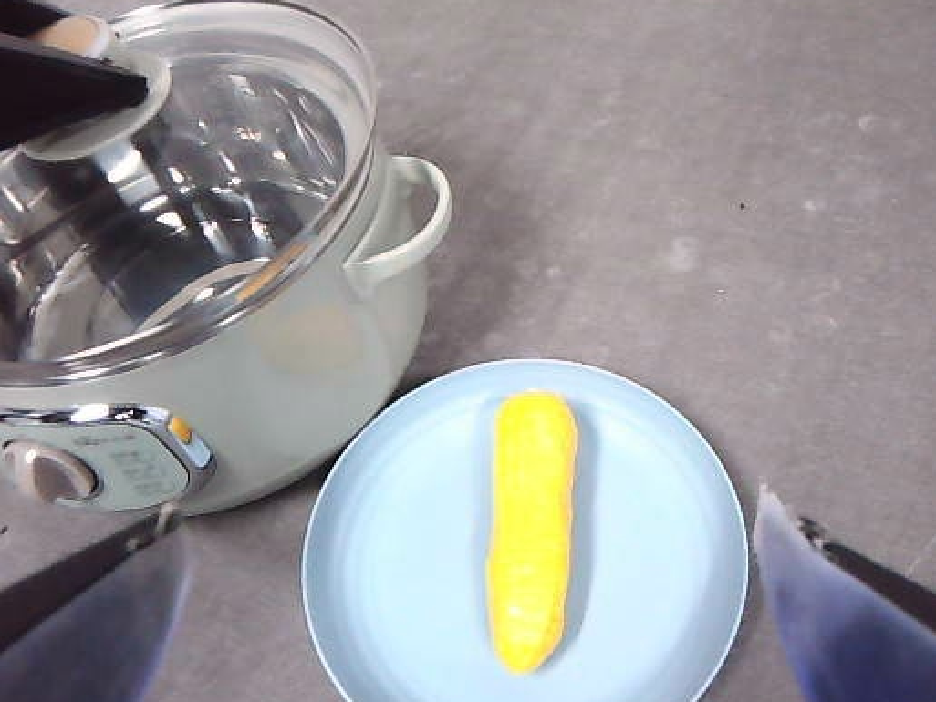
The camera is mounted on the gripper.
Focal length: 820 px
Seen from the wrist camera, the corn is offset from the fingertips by 2.3 cm right.
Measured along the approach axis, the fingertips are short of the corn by 19.6 cm.
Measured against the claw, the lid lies left.
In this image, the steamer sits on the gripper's left.
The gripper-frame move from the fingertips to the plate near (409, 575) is 3.3 cm left, 15.8 cm down and 21.2 cm forward.
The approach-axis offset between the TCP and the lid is 35.6 cm.
